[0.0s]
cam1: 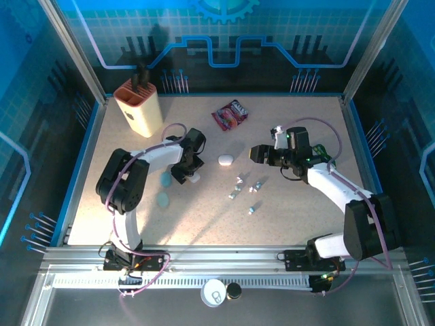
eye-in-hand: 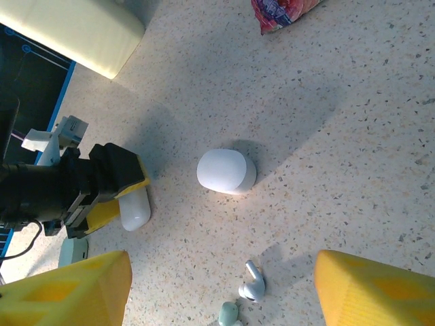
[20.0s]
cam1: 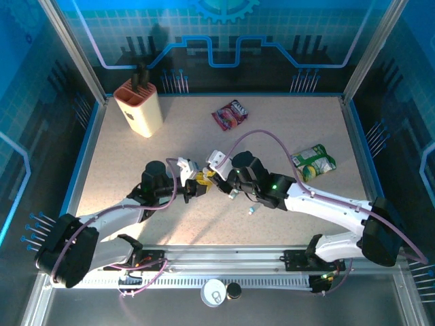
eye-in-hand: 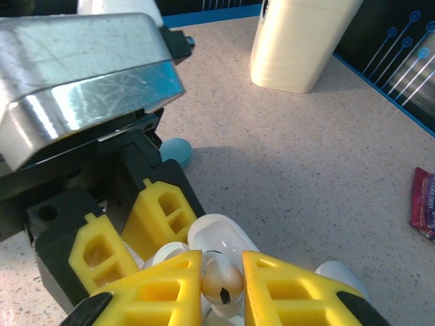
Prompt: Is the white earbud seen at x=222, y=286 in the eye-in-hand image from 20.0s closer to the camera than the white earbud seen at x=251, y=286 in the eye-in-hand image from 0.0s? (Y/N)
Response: Y

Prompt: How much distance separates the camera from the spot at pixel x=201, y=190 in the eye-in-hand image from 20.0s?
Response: 13.6 inches

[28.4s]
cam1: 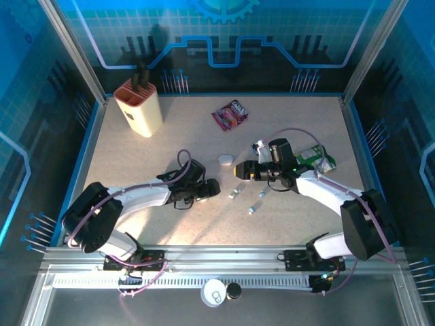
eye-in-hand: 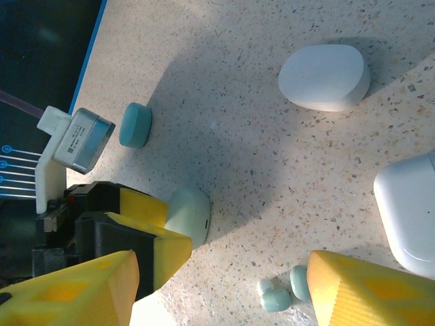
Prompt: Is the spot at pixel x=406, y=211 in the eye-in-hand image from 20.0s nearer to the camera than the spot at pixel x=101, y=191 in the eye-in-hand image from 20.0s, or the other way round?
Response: the spot at pixel x=101, y=191 in the eye-in-hand image from 20.0s

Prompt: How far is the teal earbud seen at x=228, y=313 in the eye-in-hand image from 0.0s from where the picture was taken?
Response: 8.8 inches

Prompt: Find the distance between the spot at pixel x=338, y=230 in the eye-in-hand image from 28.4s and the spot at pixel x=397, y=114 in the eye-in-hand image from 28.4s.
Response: 3.2 inches

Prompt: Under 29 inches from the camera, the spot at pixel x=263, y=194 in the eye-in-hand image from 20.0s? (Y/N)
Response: Y

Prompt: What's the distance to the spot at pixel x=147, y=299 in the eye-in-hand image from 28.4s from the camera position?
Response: 11.6 inches

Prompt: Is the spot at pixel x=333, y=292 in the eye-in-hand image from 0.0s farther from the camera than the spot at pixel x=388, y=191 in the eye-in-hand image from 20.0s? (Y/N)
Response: N

